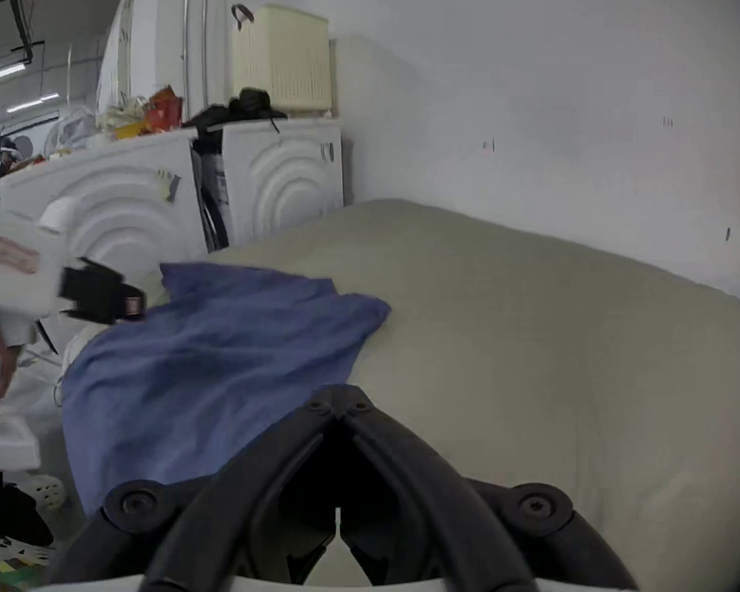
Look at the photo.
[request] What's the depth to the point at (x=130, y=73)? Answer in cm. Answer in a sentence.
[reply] The point at (x=130, y=73) sits 117.6 cm from the camera.
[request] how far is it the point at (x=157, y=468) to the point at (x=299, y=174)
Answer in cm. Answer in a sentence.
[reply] The distance from the point at (x=157, y=468) to the point at (x=299, y=174) is 98.3 cm.
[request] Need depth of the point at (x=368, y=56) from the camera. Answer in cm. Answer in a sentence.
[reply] The camera sees the point at (x=368, y=56) at a depth of 94.4 cm.
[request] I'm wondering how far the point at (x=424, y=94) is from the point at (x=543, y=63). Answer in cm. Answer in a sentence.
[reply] A string stretched from the point at (x=543, y=63) to the point at (x=424, y=94) would measure 47.2 cm.
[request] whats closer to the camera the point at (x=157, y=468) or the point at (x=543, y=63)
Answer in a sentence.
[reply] Of the point at (x=543, y=63) and the point at (x=157, y=468), the one nearer the lens is the point at (x=157, y=468).
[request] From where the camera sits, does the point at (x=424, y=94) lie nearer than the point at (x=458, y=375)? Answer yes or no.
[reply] No
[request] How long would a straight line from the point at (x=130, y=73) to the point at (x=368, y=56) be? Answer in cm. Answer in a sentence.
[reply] Between the point at (x=130, y=73) and the point at (x=368, y=56), the distance is 189.4 cm.
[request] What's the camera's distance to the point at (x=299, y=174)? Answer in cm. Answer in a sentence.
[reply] In camera coordinates, the point at (x=299, y=174) has a depth of 96.8 cm.
